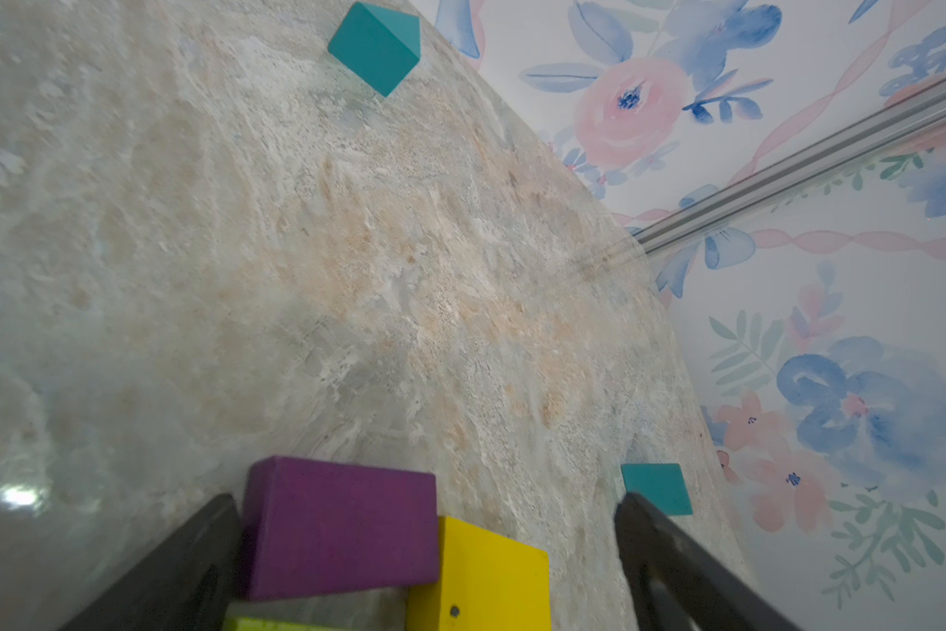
Prompt: What move in the plane perpendicular to the gripper's axis makes the tool tip face the purple brick near (337, 528) head-on?
Response: 2.4 centimetres left, 1.2 centimetres down.

Prompt: Is moving up or moving down in the wrist cam view what aims the gripper at the yellow brick near (478, 576)?
Response: Down.

Prompt: Sideways move to line up with the yellow brick near (478, 576), please.
Response: 1.6 centimetres right.

Prompt: Can you tell how far the purple brick near (337, 528) is from the camera?
Response: 10.3 centimetres.

Prompt: What's the approach distance from the fingertips to the yellow brick near (478, 576)?
Response: 1.5 centimetres.

